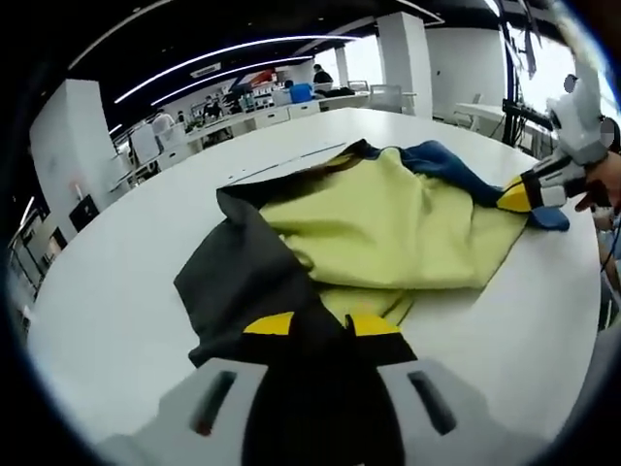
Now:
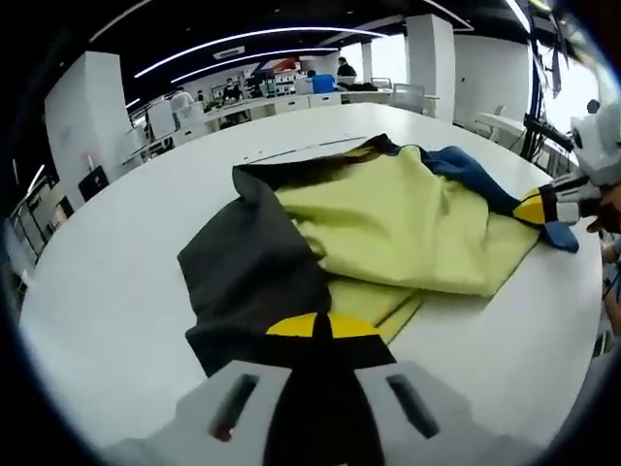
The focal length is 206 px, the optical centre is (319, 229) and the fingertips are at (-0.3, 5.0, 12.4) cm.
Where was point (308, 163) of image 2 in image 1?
[289, 178]
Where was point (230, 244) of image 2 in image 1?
[220, 266]
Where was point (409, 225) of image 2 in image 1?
[393, 229]
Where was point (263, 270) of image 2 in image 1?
[254, 287]
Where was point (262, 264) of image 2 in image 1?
[253, 281]
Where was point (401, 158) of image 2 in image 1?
[381, 162]
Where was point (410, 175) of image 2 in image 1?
[391, 178]
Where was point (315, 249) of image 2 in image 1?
[304, 262]
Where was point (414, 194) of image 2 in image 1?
[396, 197]
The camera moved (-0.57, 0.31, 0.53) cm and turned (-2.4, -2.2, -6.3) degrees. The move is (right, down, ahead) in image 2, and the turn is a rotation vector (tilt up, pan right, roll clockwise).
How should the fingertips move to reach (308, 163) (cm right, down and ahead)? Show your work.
Same point in image 1: (289, 178)
Lens distortion: small
Corrected for the turn = (289, 178) rotated by (2.4, 2.2, 6.3) degrees = (303, 166)
Disparity in x = 303 − 308 = -5 px, too small to triangulate
Estimated depth ≈ 26.1 cm
Right of the camera ≈ -1.5 cm
Down from the camera ≈ -8.7 cm
Offset = (right, down, depth) − fingertips = (-1.5, -8.7, 26.1) − (-0.3, 5.0, 12.4) = (-1.2, -13.7, 13.7) cm
Would the fingertips close on that exact spot? no
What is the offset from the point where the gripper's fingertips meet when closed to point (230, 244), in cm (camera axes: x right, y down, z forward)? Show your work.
Same point in image 1: (220, 266)
Lens distortion: small
Corrected for the turn = (220, 266) rotated by (2.4, 2.2, 6.3) degrees = (227, 246)
Disparity in x = 227 − 230 = -3 px, too small to triangulate
Estimated depth ≈ 17.2 cm
Right of the camera ≈ -8.0 cm
Down from the camera ≈ 1.3 cm
Offset = (right, down, depth) − fingertips = (-8.0, 1.3, 17.2) − (-0.3, 5.0, 12.4) = (-7.7, -3.7, 4.8) cm
Would the fingertips close on that exact spot? no
